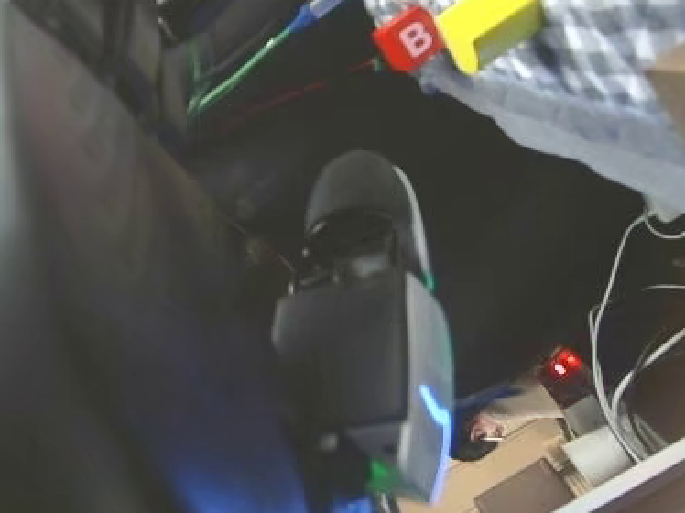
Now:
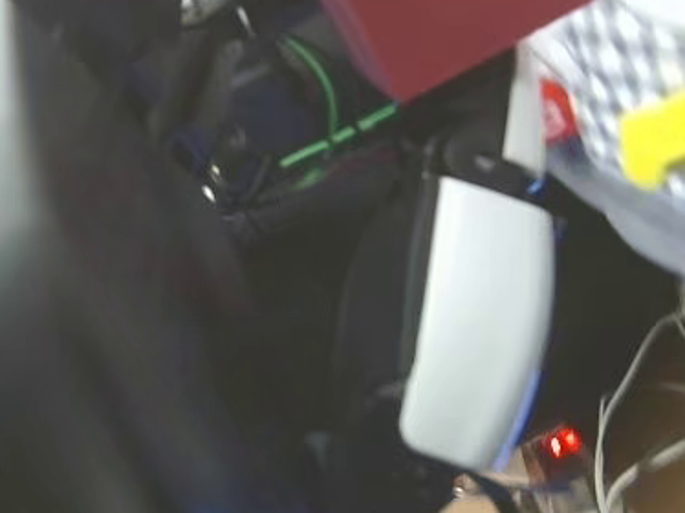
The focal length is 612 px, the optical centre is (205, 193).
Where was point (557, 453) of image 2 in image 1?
[563, 376]
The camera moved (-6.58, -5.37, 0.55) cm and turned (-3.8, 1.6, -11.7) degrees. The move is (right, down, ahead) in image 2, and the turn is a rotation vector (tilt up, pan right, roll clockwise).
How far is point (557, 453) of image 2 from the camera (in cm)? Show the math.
Same point in image 1: (563, 376)
Lens distortion: too large to triangulate
Depth by eye ~ 58.4 cm
